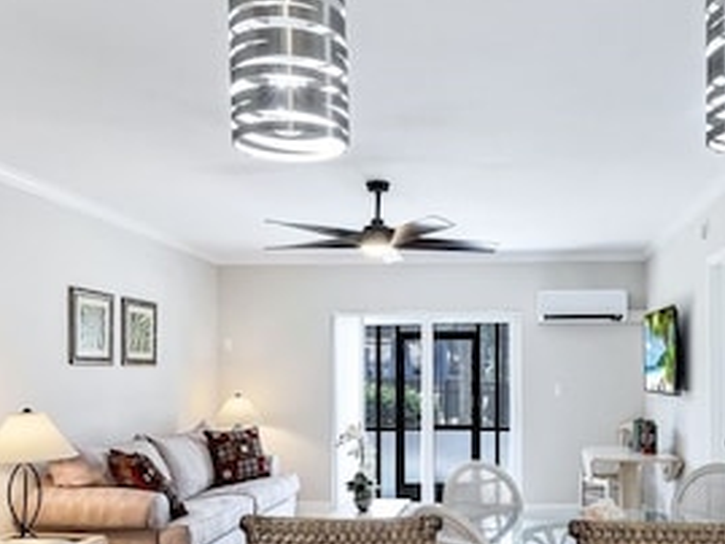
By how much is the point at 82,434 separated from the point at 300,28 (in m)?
4.89

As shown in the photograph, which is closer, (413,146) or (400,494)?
(413,146)

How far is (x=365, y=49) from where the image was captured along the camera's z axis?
2964 millimetres

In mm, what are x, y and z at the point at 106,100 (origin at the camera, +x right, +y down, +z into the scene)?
(-1053, -693, 3652)

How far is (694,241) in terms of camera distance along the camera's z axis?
5402 millimetres

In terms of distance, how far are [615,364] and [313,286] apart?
3011mm

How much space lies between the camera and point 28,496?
469 centimetres

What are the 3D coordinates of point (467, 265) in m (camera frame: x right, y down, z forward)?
(1.03, -0.04, 7.59)

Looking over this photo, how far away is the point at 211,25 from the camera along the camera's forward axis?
2.86 m

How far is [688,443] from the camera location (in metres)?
5.44

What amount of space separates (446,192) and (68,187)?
232 centimetres

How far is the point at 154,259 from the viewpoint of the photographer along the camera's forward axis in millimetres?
6765

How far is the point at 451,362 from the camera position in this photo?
25.3 feet

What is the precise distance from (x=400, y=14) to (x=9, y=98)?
188cm

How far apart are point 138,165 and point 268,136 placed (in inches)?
139

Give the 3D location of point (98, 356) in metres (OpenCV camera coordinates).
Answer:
(-1.83, 0.64, 5.85)

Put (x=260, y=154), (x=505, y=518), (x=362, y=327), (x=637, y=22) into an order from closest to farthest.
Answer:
(x=260, y=154)
(x=637, y=22)
(x=505, y=518)
(x=362, y=327)

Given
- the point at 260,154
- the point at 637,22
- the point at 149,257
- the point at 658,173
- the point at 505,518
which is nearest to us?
the point at 260,154

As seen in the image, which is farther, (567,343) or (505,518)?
(567,343)

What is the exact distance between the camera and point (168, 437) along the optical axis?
20.2 feet

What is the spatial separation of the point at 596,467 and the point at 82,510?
3.67 meters

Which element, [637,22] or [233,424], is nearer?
[637,22]

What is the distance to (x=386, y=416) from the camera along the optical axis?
782cm
